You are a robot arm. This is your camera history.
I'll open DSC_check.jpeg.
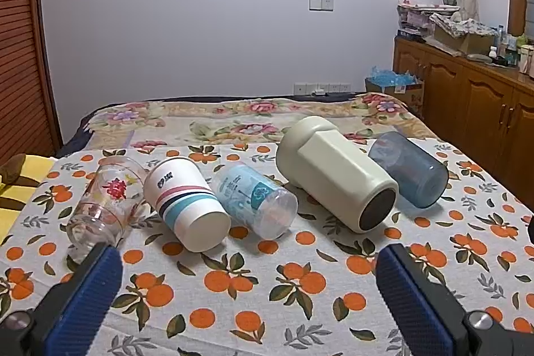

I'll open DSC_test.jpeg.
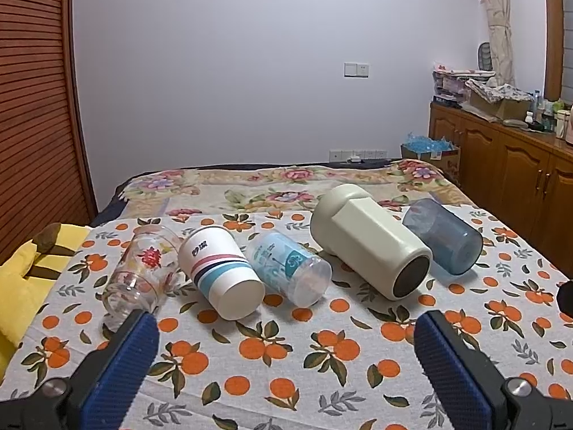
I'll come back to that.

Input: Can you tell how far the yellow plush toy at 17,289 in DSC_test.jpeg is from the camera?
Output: Depth: 0.445 m.
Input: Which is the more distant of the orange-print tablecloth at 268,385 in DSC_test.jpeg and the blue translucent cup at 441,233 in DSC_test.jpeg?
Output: I'd go with the blue translucent cup.
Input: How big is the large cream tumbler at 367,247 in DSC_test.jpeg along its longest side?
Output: It's 0.152 m long.
